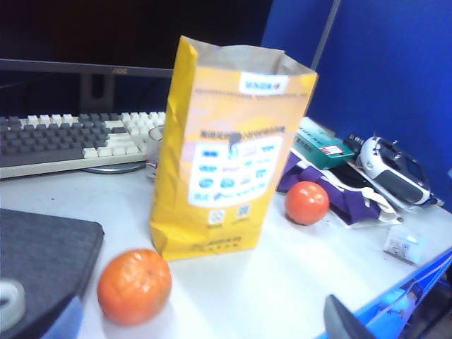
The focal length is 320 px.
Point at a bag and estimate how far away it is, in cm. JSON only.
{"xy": [239, 98], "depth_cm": 31.9}
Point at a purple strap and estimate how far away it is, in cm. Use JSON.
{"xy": [347, 205], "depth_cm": 61.4}
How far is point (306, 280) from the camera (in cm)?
47.3
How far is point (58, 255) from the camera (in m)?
0.381
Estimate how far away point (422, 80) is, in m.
0.788
